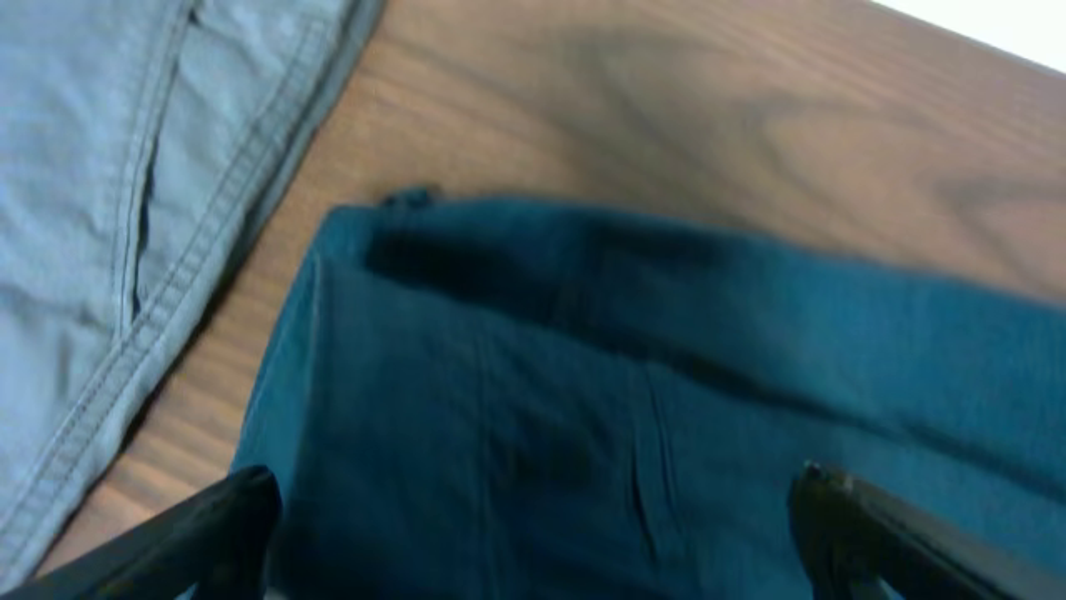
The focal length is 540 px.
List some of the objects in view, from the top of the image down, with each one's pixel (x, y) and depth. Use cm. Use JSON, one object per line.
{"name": "light blue denim garment", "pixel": [145, 145], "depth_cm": 19.4}
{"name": "dark teal cloth garment", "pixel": [490, 397], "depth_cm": 21.7}

